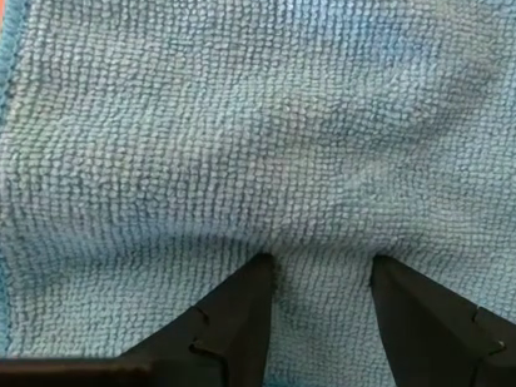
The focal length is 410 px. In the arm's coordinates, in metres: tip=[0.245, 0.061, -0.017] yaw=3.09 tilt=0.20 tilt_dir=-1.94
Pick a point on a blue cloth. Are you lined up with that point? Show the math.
Blue cloth: at (326, 120)
Spot straight below the gripper: (328, 276)
Gap right in the picture ~ -0.002 m
Gap up in the picture ~ 0.041 m
Picture right, in the arm's axes = (cos(yaw), sin(yaw)) = (cos(3.09), sin(3.09)) = (-0.999, 0.052)
Picture up, in the arm's axes = (-sin(yaw), cos(yaw)) = (-0.052, -0.999)
Move = gap right * picture right + gap up * picture up = -0.002 * (-0.999, 0.052) + 0.041 * (-0.052, -0.999) = (0.000, -0.041) m
Goal = tip + move = (0.245, 0.061) + (0.000, -0.041) = (0.245, 0.020) m
Length of the move = sqrt(0.000**2 + (-0.041)**2) = 0.041 m
Lined up (within 0.02 m)? 0.041 >= 0.02, so no
